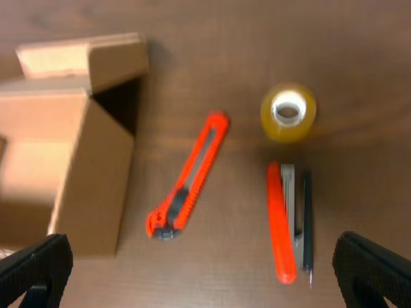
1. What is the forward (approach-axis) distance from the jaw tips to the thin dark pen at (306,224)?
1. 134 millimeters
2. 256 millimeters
1.
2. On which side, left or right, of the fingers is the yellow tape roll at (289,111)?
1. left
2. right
2.
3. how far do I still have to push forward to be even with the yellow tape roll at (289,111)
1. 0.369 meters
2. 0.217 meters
2.
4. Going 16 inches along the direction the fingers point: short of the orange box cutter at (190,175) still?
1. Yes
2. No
2.
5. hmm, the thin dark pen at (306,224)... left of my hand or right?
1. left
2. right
2.
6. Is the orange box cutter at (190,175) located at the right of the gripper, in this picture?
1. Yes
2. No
2.
